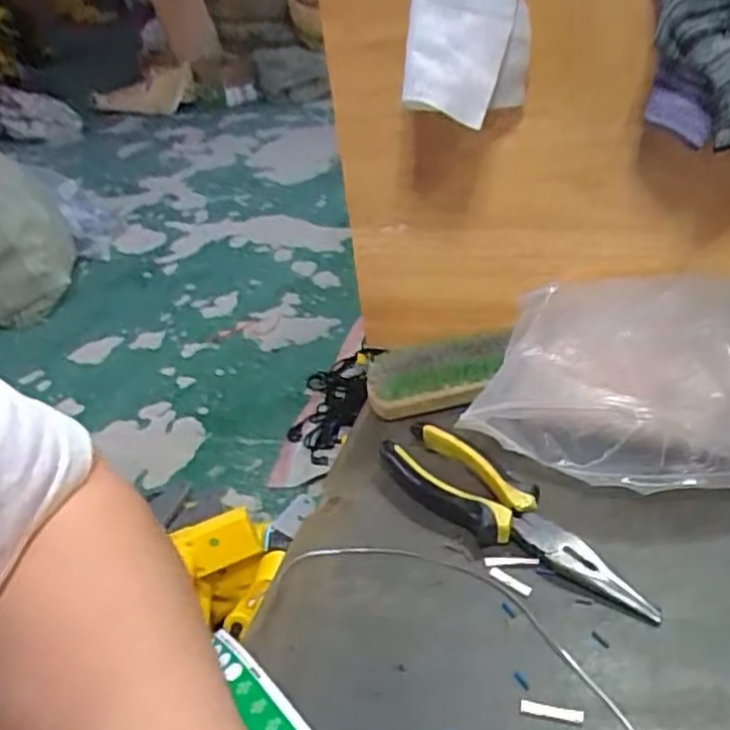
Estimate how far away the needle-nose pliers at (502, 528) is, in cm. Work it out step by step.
Opposite edges: (385, 439), (661, 623)
Actual size across the view ≈ 19.6 cm
Size in pixels = √((661 - 385)² + (623 - 439)²) = 332 px
Focal length ≈ 710 px
Distance from the camera = focal length × actual size / size in pixels = 710 × 19.6 / 332 = 41.9 cm
